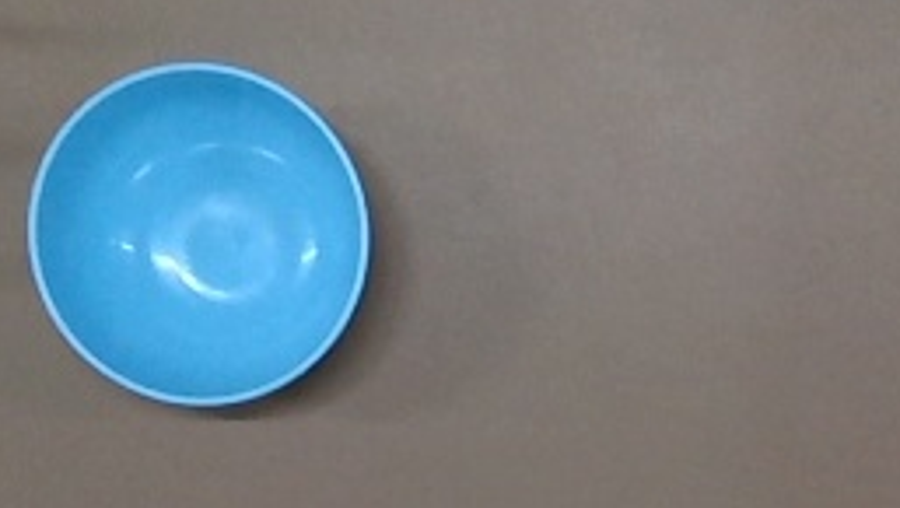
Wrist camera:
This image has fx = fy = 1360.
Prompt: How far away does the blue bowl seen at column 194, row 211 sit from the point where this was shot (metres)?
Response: Roughly 0.569 metres.

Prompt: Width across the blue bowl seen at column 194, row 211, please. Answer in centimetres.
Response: Somewhere near 13.4 centimetres.

